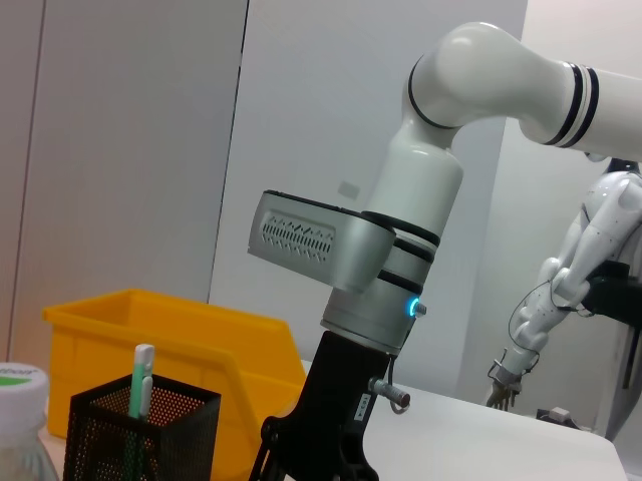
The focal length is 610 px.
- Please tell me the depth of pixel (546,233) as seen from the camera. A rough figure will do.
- Roughly 247 cm
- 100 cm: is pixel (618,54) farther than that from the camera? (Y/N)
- Y
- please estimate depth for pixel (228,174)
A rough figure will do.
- Roughly 96 cm
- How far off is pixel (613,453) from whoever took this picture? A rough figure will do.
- Roughly 73 cm
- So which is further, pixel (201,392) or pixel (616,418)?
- Pixel (616,418)
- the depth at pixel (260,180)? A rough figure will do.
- Roughly 94 cm
